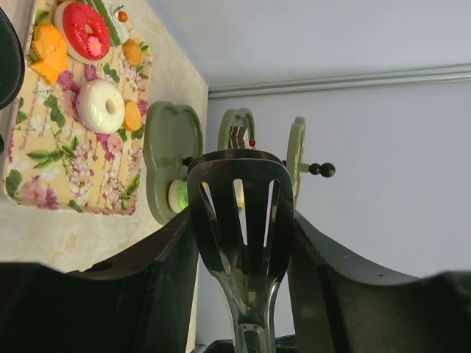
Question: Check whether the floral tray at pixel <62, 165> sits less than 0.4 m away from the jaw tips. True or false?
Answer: true

